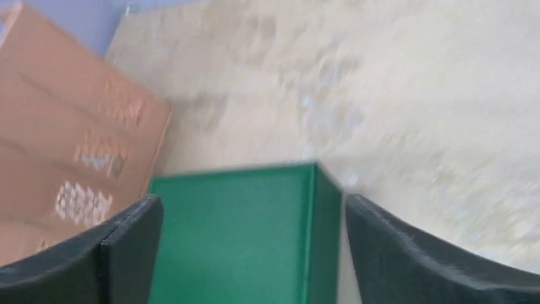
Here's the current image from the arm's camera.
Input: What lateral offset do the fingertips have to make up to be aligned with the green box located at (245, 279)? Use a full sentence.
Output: Measured sideways from the fingers, the position of the green box is 1 cm left.
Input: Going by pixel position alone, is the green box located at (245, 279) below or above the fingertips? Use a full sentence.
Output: The green box located at (245, 279) appears below the fingertips in the image.
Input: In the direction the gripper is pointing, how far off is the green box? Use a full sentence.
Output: To be level with the green box, the gripper must still advance 6 cm.
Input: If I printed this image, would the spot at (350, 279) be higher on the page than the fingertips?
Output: No.
